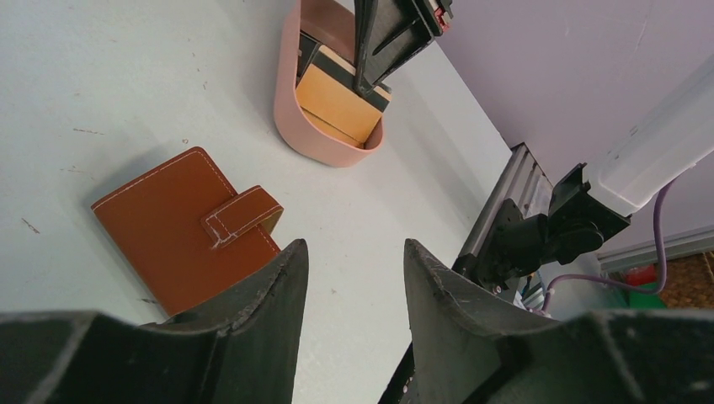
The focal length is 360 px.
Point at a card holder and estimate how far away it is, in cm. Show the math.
Location: (189, 229)
Endpoints: (130, 263), (260, 186)
Size in the image = sqrt((260 - 130)^2 + (263 - 186)^2) = 151 px
Actual size ≈ 8.4 cm
Depth = focal length * actual size / size in the image = 360 * 8.4 / 151 = 20.0 cm
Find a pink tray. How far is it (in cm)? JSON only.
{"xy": [321, 17], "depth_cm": 39.8}
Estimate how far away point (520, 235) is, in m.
0.453
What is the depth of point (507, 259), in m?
0.465
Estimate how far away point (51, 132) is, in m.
0.212
